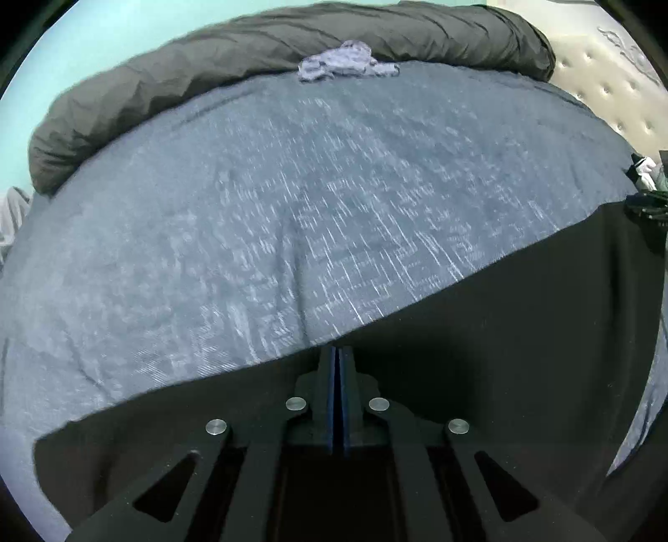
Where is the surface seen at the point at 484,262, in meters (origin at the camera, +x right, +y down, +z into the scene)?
(0.098, -0.013, 0.146)

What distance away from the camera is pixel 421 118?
0.263 metres

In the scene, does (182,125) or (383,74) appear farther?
(383,74)

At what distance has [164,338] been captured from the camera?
0.419 feet

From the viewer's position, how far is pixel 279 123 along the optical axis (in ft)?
0.847

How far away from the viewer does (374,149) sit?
0.218m

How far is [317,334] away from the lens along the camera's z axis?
12.8 cm

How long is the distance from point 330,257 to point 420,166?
0.424 feet

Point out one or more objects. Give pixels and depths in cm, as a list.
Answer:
- black garment [501,313]: 12.7 cm
- blue patterned bedspread [292,187]: 18.9 cm

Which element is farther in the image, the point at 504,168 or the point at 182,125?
the point at 182,125

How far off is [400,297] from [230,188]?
0.162 metres

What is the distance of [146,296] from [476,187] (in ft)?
0.907

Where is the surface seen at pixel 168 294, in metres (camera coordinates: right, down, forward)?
(-0.110, 0.009, 0.143)

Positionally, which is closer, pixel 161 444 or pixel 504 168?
pixel 161 444

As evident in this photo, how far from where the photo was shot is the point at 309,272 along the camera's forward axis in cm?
14.7

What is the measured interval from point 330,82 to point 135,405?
511 millimetres

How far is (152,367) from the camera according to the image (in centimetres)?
11.8

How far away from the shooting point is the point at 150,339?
12.7cm
